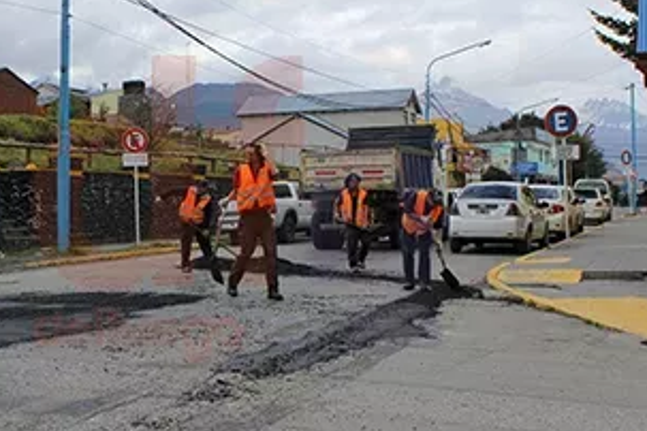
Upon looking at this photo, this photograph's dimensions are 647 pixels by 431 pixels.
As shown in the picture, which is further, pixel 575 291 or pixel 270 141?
pixel 270 141

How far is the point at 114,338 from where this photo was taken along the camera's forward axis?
9584 millimetres

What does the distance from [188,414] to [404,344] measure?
3663 mm

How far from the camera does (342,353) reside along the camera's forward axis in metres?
9.19

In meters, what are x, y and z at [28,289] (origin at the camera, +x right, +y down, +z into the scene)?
(-4.28, 1.07, 14.53)

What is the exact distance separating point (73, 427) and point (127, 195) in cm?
2120

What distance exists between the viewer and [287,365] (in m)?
8.38

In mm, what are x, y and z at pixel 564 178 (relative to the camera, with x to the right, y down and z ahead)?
(6253, -976, 27187)

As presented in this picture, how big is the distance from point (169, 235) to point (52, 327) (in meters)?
19.3

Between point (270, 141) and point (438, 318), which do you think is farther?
point (270, 141)

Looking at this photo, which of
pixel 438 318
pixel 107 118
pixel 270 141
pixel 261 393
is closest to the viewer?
pixel 261 393

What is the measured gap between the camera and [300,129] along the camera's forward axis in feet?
227

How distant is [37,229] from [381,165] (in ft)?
26.3

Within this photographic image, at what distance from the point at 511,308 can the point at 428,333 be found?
291 centimetres

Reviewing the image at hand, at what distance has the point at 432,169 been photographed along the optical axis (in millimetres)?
27620

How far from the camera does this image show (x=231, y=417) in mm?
6630

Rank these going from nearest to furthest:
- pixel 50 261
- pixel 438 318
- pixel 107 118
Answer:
pixel 438 318 → pixel 50 261 → pixel 107 118

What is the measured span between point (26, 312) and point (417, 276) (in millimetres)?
6556

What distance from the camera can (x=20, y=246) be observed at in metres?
22.2

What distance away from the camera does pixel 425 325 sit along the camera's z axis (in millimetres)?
11386

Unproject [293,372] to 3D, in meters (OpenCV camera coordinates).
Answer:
(-0.24, 1.25, 8.16)

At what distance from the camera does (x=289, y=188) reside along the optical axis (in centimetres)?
2838

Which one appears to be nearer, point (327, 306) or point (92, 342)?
point (92, 342)
